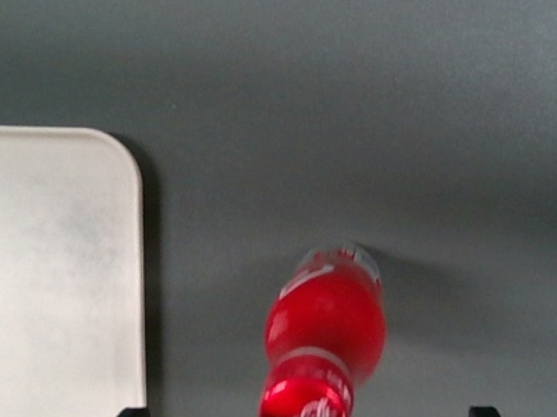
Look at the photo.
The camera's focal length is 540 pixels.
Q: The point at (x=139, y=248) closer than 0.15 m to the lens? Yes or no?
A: No.
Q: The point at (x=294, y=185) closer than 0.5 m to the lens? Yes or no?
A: Yes.
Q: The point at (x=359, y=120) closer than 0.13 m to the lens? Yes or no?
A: No.
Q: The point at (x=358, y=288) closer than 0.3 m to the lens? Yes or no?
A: Yes.
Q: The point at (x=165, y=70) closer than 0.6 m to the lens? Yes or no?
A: Yes.
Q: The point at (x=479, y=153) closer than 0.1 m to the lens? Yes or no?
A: No.
